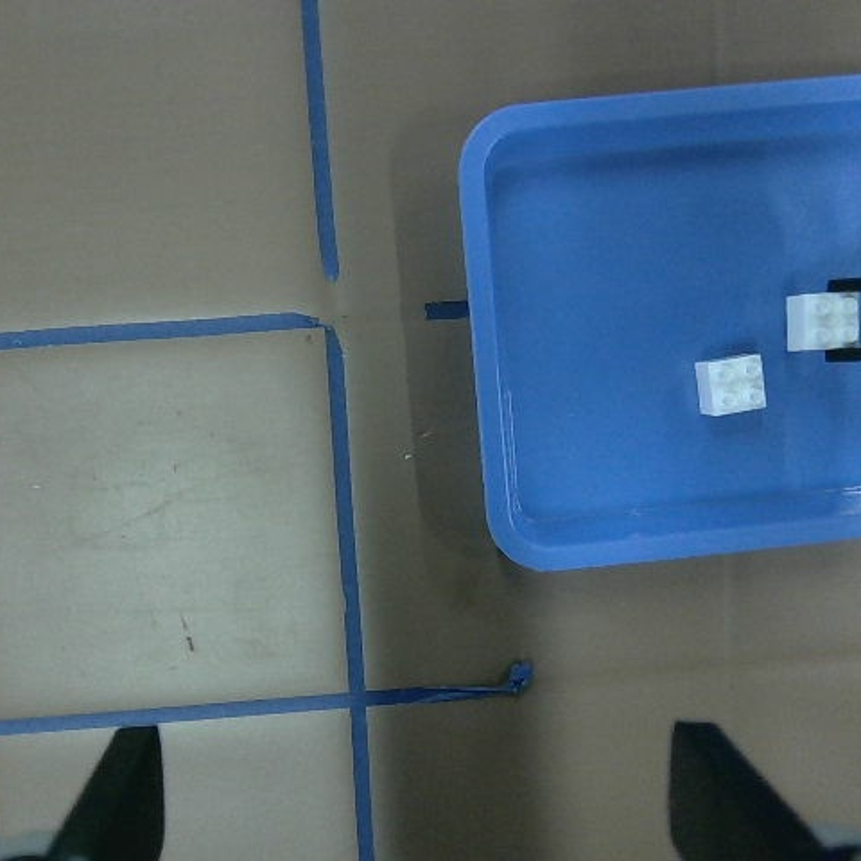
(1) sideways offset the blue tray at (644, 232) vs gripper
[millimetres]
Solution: 158 mm to the right
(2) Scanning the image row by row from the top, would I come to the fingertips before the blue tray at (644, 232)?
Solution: no
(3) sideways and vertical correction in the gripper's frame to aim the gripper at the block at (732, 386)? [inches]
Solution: 8.2 in to the right, 1.9 in up
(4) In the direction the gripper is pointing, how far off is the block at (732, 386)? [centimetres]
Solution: 34.0 cm
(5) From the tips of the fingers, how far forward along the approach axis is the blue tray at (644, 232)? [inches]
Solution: 14.1 in
